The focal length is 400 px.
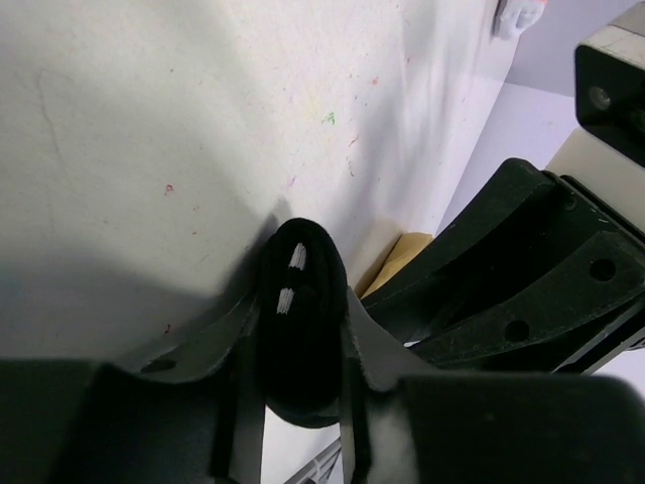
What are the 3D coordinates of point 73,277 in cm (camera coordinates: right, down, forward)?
(-4.9, 0.7, 7.7)

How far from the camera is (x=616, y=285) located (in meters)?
0.12

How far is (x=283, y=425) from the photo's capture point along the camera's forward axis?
0.27 m

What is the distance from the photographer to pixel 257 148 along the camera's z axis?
4.55 inches

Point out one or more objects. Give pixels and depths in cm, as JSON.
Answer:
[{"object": "black sock", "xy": [300, 338], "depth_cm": 12.0}]

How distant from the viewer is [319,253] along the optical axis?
0.13 m

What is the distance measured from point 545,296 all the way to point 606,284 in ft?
0.06

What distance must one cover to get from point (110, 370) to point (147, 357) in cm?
7.5

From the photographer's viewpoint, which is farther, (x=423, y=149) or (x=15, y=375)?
(x=423, y=149)

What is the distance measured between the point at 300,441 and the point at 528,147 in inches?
24.80

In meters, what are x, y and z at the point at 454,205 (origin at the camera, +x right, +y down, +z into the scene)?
(0.234, -0.069, 0.694)

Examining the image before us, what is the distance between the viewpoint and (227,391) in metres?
0.07

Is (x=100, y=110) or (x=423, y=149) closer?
(x=100, y=110)

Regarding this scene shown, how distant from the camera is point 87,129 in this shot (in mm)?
68

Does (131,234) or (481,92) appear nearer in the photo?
(131,234)

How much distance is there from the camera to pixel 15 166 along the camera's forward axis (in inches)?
2.38

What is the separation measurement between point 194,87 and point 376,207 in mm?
185

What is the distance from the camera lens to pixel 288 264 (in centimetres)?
13.2
